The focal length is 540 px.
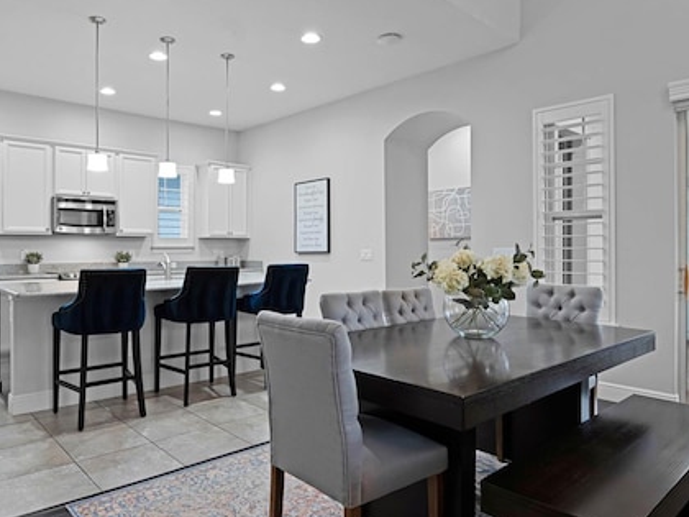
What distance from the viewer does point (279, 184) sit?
7.19m

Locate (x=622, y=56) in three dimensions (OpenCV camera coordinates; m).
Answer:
(2.05, -1.50, 4.23)

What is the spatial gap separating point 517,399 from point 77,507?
198 centimetres

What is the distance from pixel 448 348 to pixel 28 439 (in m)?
2.61

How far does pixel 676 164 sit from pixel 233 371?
356 centimetres

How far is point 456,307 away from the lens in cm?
271

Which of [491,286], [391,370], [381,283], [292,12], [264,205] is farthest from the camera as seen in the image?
[264,205]

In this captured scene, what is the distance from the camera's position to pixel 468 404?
66.3 inches

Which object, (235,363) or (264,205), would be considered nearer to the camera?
(235,363)

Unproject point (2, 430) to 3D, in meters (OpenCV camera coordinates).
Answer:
(-2.20, 1.11, 3.30)

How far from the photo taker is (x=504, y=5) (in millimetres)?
4500

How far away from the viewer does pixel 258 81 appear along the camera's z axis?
5509 millimetres

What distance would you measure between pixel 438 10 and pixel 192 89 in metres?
2.88

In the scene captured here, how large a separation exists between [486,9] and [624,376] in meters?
2.99

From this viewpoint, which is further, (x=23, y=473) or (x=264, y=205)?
(x=264, y=205)

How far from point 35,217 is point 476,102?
475 centimetres

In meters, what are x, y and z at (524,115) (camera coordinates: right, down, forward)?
(1.51, -1.22, 4.76)

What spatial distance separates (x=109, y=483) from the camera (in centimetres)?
265

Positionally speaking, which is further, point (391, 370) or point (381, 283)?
point (381, 283)

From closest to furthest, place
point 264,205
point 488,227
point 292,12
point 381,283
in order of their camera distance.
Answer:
1. point 292,12
2. point 488,227
3. point 381,283
4. point 264,205

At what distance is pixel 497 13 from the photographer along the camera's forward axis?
174 inches

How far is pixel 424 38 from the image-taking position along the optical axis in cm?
454

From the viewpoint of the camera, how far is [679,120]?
405 cm
